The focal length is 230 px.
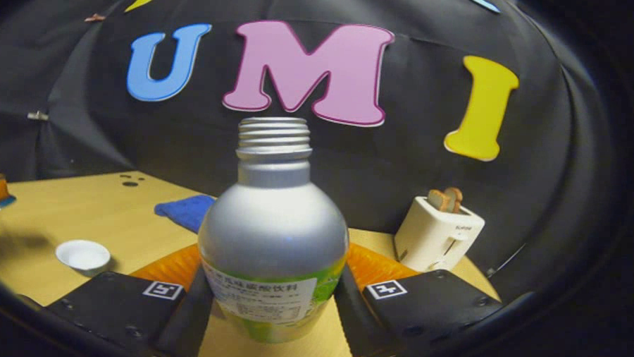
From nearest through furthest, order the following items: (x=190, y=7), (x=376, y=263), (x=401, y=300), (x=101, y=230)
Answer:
(x=401, y=300) < (x=376, y=263) < (x=101, y=230) < (x=190, y=7)

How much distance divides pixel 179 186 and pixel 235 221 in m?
0.680

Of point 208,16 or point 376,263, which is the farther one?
point 208,16

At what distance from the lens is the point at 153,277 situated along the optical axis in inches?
2.92

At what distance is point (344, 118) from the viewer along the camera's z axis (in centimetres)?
48.2

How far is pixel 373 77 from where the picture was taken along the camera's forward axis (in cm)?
43.8

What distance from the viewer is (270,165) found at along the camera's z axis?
83 mm

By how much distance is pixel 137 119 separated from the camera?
52.4 centimetres

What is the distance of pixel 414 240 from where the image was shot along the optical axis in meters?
0.459

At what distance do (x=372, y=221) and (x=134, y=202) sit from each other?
65.6 centimetres

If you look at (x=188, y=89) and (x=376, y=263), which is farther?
(x=188, y=89)

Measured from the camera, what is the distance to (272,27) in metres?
0.409

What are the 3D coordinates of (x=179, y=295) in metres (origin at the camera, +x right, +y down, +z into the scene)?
(-0.050, 0.055, 0.065)

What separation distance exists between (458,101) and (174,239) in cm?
72.1

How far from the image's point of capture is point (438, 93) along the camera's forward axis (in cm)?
43.1

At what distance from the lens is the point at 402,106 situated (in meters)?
0.456

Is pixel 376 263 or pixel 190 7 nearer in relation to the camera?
pixel 376 263

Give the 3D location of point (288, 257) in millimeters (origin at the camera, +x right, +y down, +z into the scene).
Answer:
(-9, 33, 77)

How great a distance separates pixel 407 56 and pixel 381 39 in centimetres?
7.4

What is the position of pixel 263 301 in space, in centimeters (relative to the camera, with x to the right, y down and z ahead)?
(-2.0, 6.2, 8.2)

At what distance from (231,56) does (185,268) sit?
0.548 m

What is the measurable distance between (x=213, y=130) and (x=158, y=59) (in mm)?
316

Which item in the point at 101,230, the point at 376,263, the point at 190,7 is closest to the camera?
the point at 376,263
